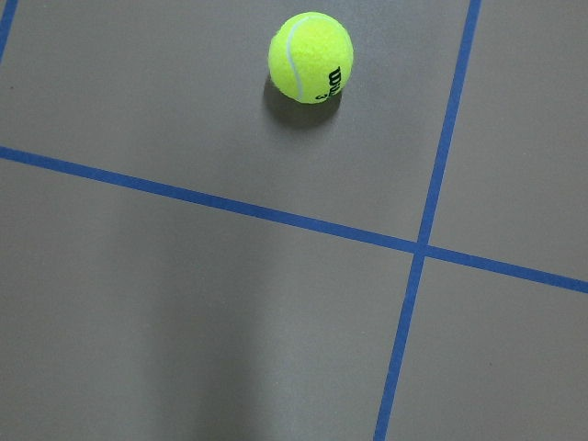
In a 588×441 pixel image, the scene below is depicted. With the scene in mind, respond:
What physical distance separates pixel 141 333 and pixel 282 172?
0.606 feet

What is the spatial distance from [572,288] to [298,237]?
0.25 meters

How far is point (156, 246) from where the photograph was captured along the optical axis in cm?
36.7

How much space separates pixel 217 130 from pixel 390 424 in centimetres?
29.6

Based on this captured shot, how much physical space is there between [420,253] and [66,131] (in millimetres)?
327

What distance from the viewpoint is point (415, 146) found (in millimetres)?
376

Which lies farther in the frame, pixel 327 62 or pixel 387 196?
pixel 387 196

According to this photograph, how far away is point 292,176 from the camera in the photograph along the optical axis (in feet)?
1.22

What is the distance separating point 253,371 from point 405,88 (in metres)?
0.28

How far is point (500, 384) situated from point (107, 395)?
1.115 feet

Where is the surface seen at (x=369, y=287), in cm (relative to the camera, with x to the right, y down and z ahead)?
(6.6, 6.0, 37.0)

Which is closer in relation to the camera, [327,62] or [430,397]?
[327,62]

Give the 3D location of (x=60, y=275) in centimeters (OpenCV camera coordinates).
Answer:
(-20.1, 4.8, 36.4)

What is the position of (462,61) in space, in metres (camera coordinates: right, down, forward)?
(0.151, -0.142, 0.380)

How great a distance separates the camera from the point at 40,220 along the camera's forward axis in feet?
1.20

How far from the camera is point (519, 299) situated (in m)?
0.37

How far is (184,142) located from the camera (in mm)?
371

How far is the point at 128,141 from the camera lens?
0.37 m

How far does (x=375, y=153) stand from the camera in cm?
37.5

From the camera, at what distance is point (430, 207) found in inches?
14.74

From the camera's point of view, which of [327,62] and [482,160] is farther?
[482,160]
